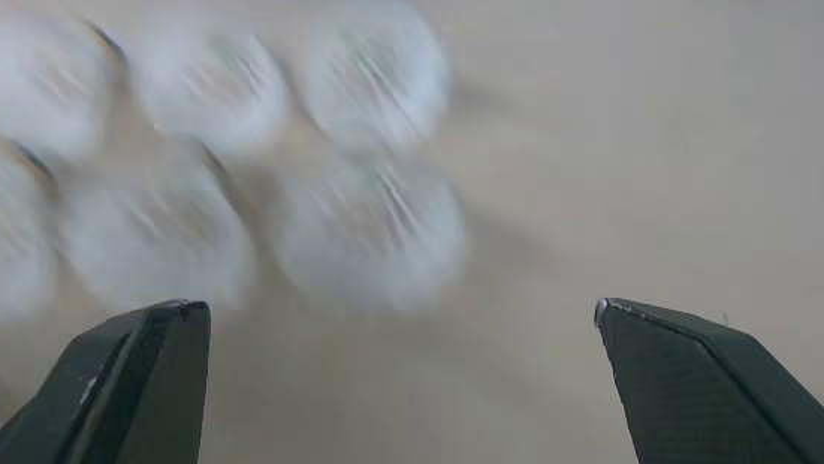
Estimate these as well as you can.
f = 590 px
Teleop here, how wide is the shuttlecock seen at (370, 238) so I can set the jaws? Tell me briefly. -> A gripper closing on the shuttlecock seen at (370, 238) needs an opening of about 7 centimeters.
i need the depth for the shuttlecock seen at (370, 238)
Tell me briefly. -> From the viewpoint of this photo, the shuttlecock seen at (370, 238) is 22 centimeters away.
